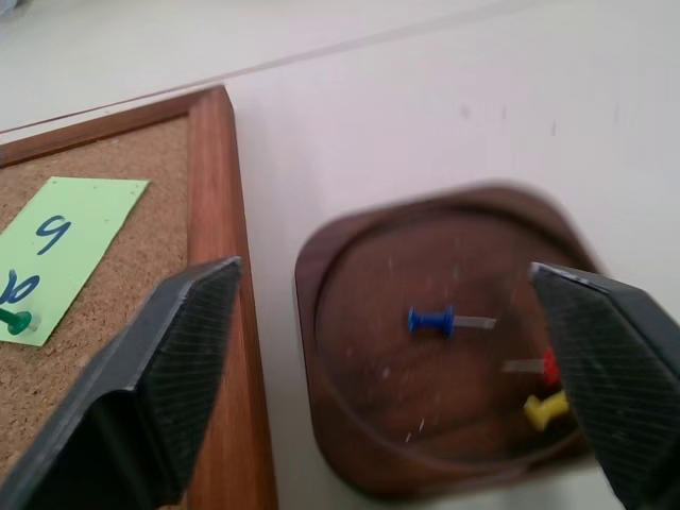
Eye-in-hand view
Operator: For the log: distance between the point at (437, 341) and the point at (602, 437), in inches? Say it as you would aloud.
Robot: two inches
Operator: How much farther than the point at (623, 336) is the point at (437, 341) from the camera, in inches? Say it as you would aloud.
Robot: two inches
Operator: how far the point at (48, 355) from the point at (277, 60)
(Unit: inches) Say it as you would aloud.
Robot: eight inches
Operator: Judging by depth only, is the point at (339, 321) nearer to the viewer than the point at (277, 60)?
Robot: yep
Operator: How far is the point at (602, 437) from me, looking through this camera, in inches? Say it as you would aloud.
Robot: three inches
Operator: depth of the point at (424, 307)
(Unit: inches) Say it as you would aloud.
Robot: five inches
